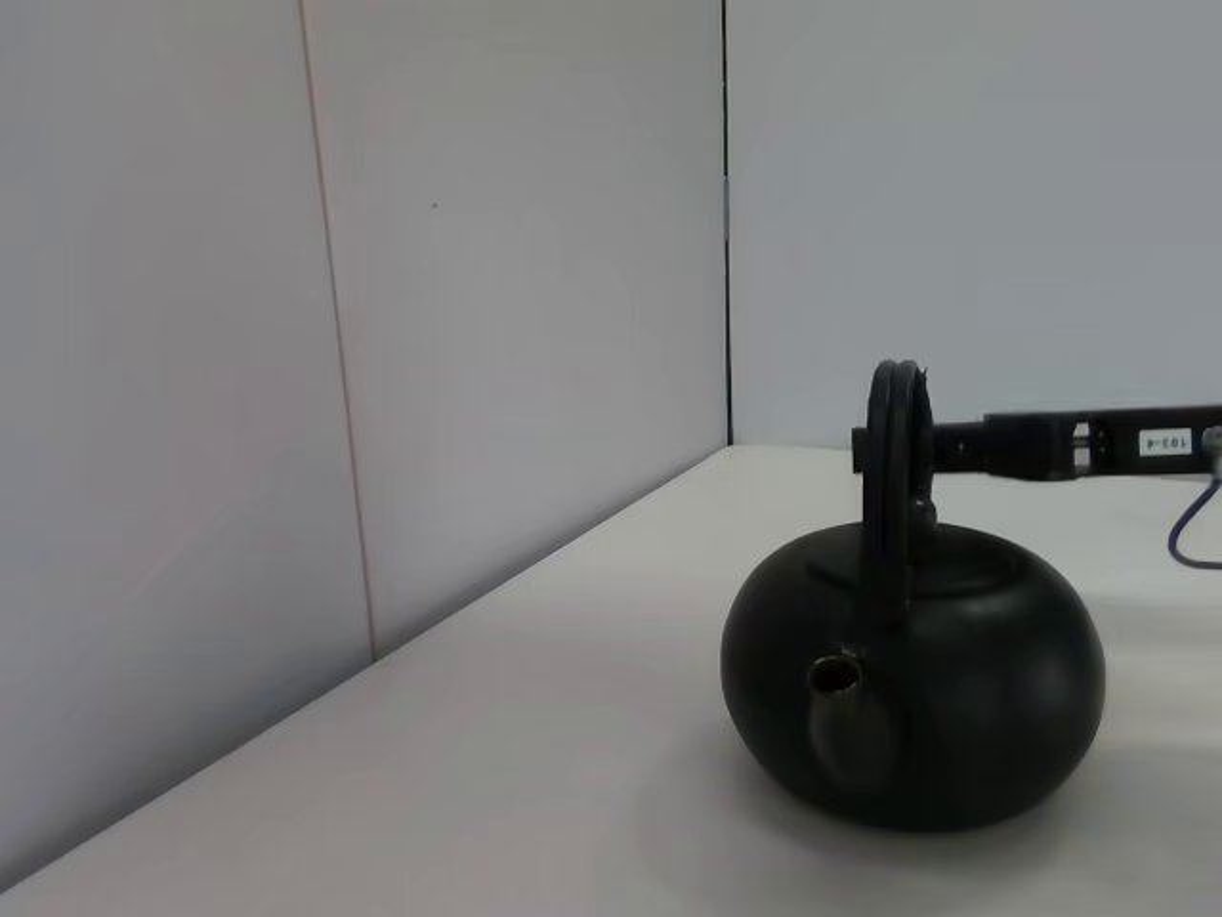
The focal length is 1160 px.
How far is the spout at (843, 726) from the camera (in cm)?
39.1
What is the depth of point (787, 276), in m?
0.866
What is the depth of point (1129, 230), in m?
0.755
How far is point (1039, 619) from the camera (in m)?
0.382
